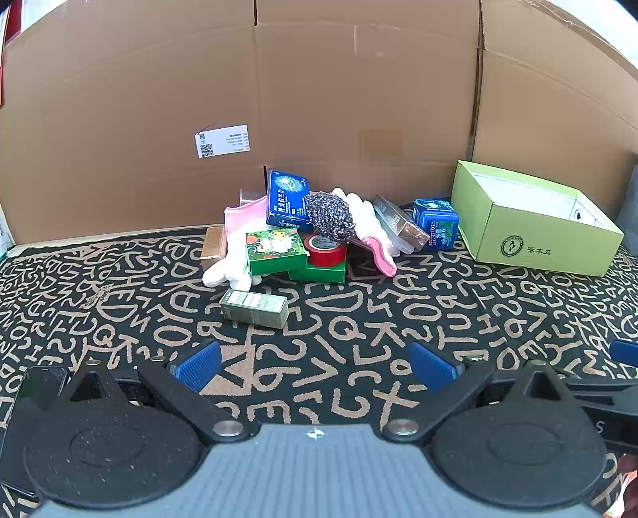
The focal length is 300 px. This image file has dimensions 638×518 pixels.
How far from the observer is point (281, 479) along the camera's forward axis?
0.045 m

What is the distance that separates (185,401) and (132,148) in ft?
1.504

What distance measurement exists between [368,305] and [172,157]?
356 millimetres

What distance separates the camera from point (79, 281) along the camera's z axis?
0.330 m

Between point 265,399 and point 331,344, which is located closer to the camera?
point 265,399

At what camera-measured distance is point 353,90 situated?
1.195 ft

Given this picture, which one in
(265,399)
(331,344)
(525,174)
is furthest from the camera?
(525,174)

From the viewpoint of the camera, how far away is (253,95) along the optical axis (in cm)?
35.7

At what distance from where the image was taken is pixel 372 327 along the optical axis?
275 mm

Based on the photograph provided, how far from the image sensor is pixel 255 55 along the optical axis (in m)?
0.322

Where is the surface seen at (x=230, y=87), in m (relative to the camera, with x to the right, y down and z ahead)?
(-0.118, -0.254, 0.346)

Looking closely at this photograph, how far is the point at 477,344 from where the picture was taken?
249 millimetres

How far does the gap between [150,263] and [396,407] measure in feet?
1.159

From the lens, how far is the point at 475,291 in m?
0.312

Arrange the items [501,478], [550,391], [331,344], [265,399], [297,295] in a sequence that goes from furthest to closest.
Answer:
[297,295], [331,344], [265,399], [550,391], [501,478]

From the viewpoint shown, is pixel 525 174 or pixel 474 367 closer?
pixel 474 367

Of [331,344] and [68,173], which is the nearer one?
[331,344]

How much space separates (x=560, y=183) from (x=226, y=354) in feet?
2.176

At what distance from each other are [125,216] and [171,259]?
168mm

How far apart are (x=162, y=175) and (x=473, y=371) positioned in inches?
18.73

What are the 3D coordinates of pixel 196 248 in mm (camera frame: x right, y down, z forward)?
(-169, -30, 397)

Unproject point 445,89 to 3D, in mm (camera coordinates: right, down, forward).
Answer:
(198, -277, 363)

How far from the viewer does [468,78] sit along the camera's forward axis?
1.149 feet
